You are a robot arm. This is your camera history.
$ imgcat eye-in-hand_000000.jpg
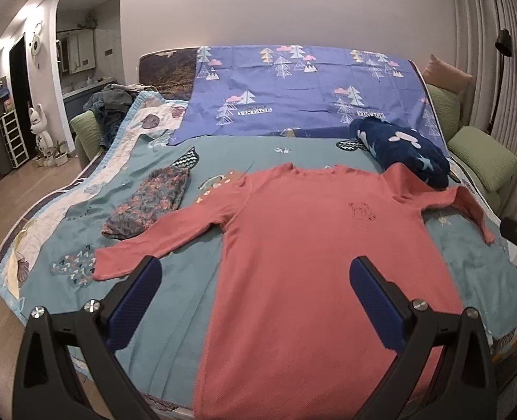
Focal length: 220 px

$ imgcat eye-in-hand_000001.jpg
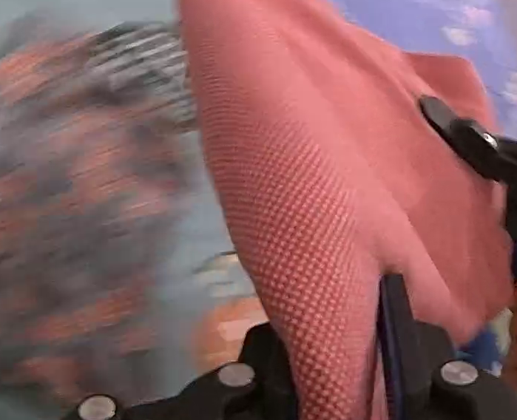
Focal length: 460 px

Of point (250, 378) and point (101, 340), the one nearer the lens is point (250, 378).
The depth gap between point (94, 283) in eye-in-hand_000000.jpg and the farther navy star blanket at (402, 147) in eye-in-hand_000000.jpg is nine centimetres.
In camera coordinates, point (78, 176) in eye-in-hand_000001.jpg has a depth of thirty-one centimetres.
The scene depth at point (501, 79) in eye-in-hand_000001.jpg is one hundred twenty-three centimetres.
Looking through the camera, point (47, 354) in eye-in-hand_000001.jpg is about twenty-six centimetres away.
